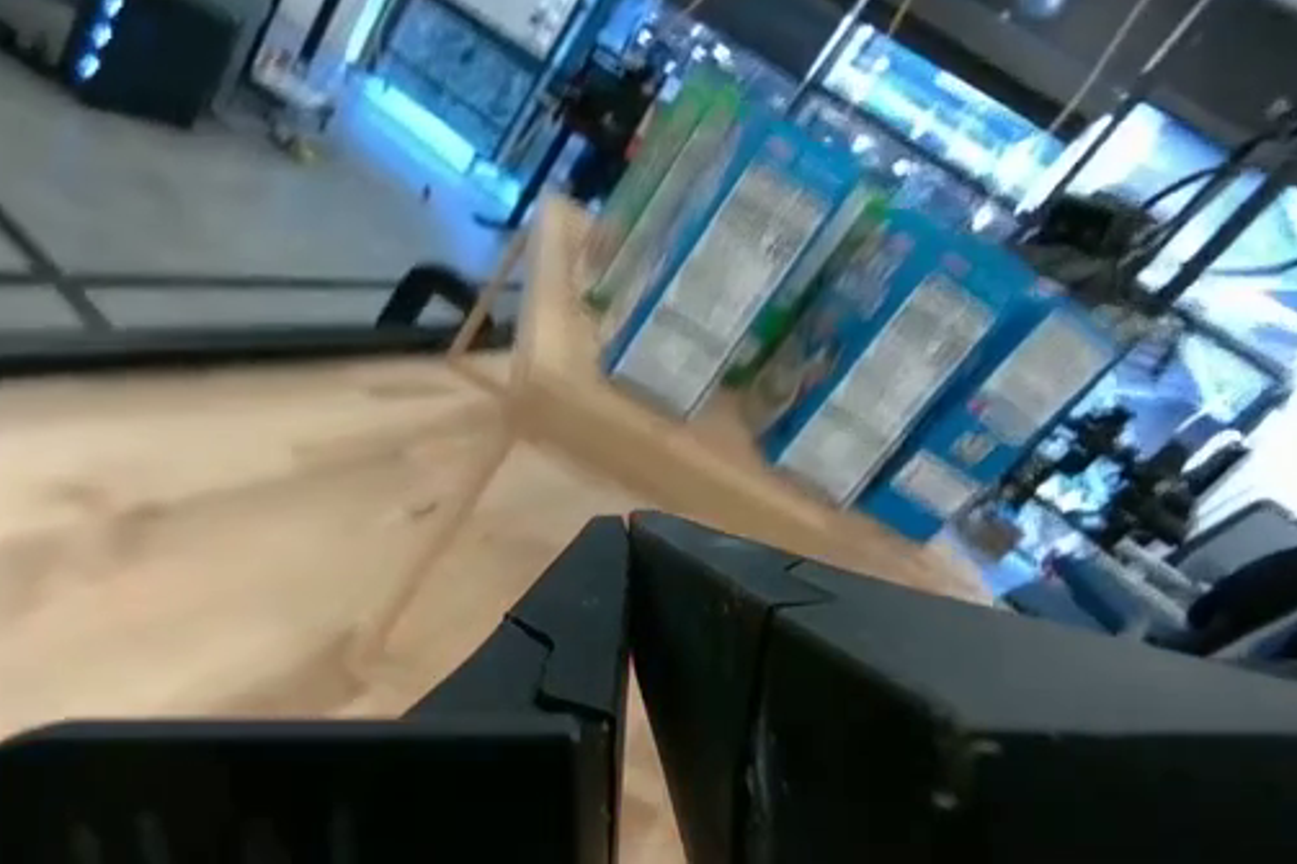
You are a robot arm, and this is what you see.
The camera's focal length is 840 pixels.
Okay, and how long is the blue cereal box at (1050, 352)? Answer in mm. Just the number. 116
